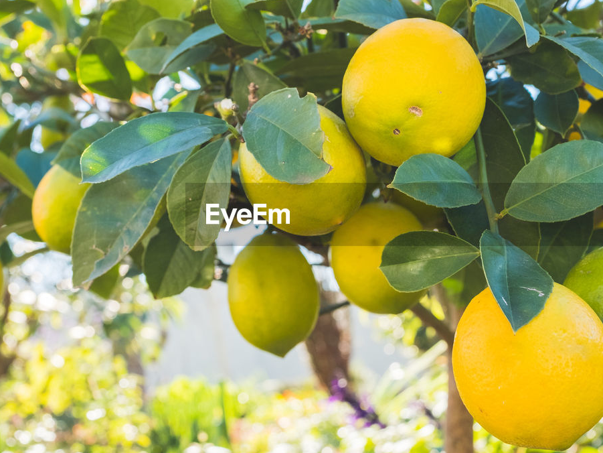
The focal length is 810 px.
camera range to the green leaf @ (146,142):
14.7 inches
more distant of the surface at (485,405) / the surface at (247,270):
the surface at (247,270)
d(the ripe lemon @ (535,371), the surface at (567,202)):
3.1 inches
real distance the green leaf @ (146,142) to the surface at (247,270):
5.5 inches
the surface at (543,373) ↔ the surface at (485,405) distance:
1.2 inches
camera-to-surface at (543,373) distance:
13.5 inches
the ripe lemon @ (535,371) depth (from camera):
13.5 inches
depth to the surface at (567,202):
14.4 inches
